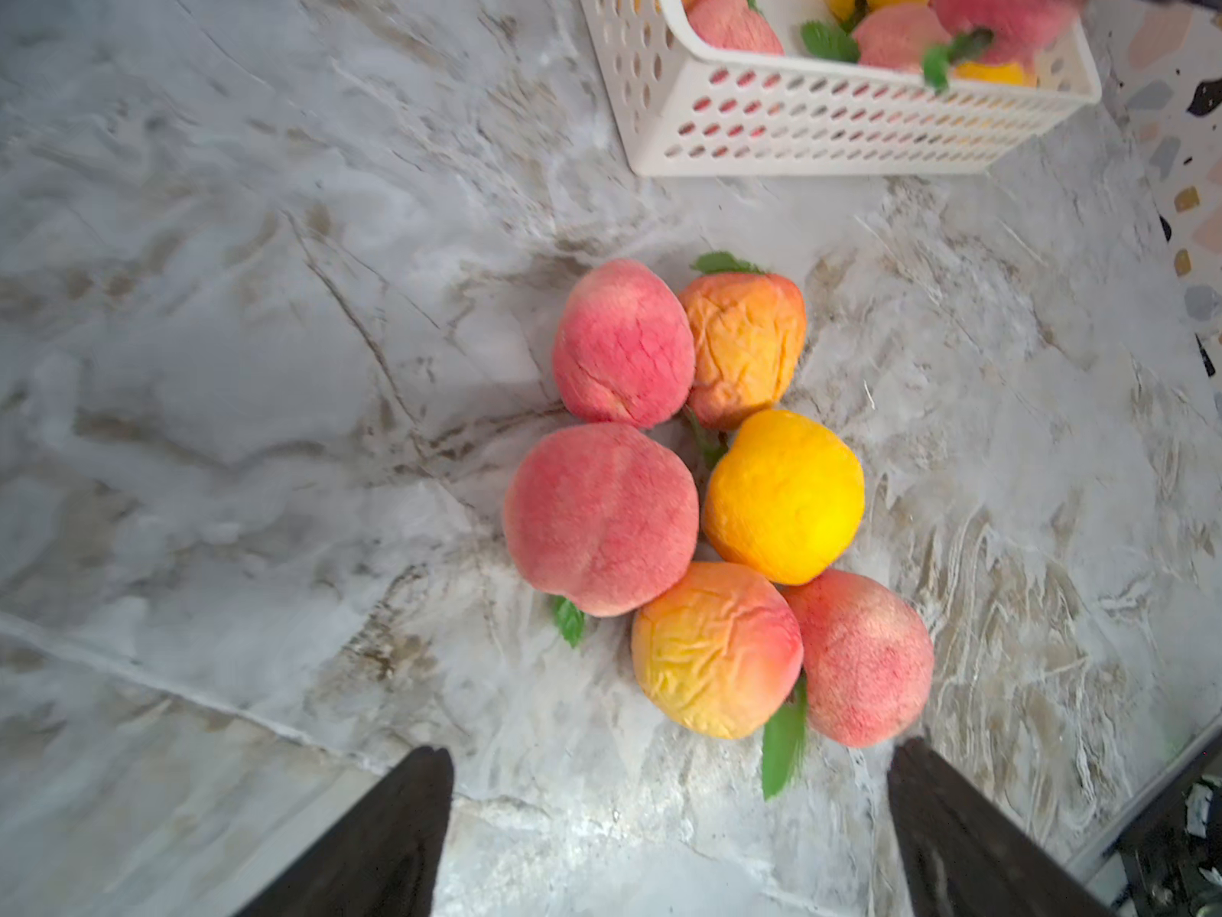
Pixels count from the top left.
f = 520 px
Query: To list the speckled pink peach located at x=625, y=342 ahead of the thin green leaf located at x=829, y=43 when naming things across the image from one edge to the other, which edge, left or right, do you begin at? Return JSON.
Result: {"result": "left"}
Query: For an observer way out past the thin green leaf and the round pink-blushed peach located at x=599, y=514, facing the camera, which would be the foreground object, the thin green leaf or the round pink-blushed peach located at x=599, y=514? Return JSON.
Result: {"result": "the thin green leaf"}
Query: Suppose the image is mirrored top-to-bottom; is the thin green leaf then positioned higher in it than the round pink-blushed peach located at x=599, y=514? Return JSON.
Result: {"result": "no"}
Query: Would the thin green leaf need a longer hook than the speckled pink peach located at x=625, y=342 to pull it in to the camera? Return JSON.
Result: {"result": "yes"}
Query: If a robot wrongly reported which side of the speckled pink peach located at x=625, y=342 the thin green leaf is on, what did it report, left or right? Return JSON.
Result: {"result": "left"}
